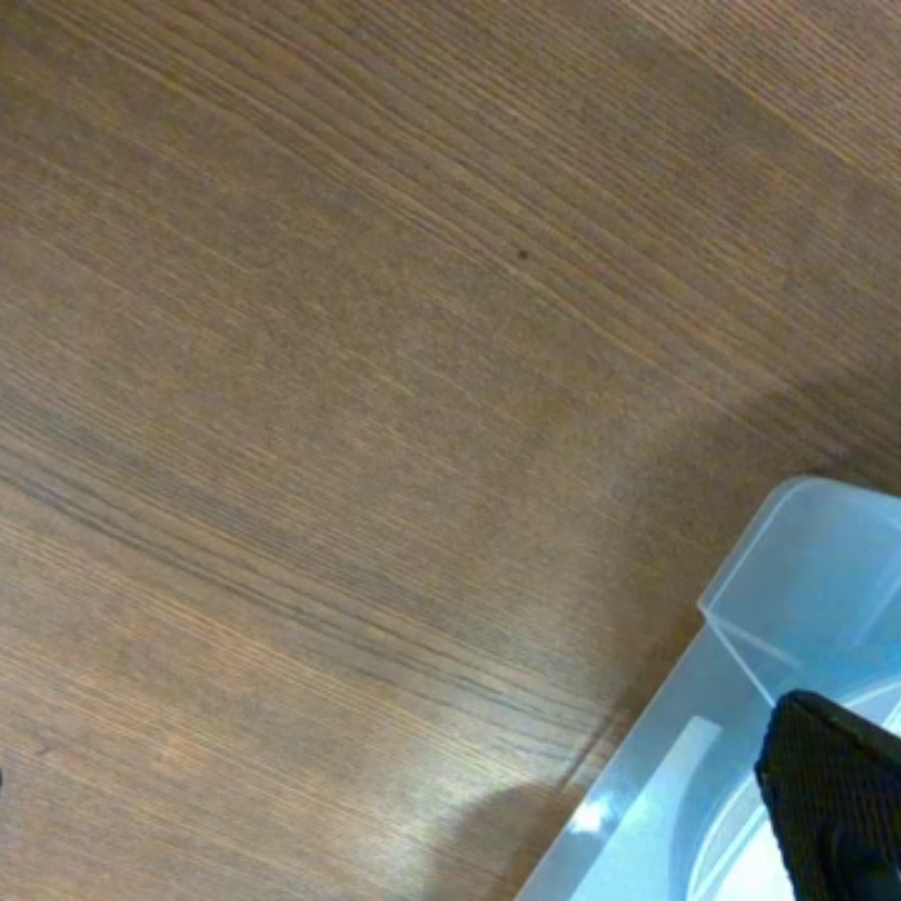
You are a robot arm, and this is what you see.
Q: Is the separation between the container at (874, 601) and the tool tip below 13 cm? Return a boolean.
A: False
